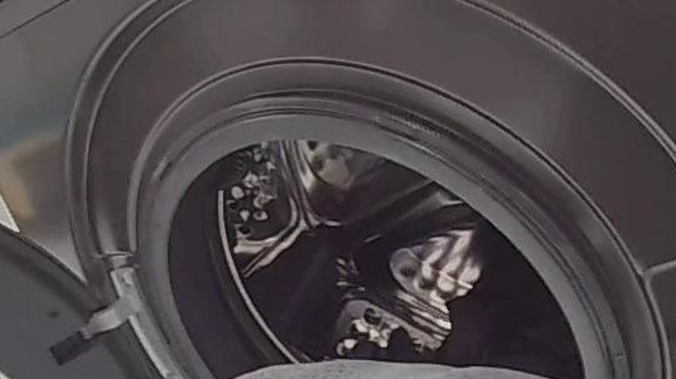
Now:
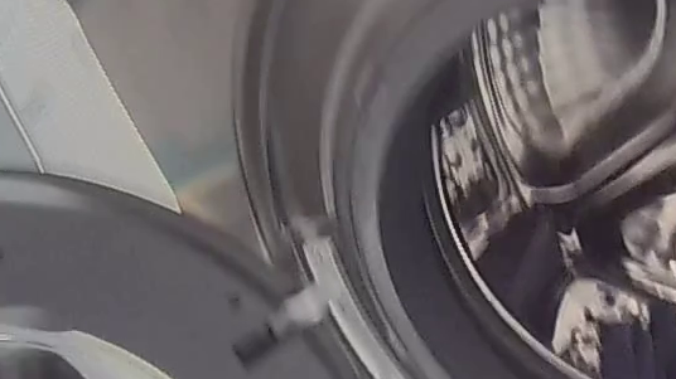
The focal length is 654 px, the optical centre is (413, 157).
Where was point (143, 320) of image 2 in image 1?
out of view
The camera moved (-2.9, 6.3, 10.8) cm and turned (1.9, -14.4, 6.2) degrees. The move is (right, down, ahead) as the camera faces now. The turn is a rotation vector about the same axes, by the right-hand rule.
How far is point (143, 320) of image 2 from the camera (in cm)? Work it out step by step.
Same point in image 1: out of view, so can't triangulate
Depth ≈ 32.4 cm
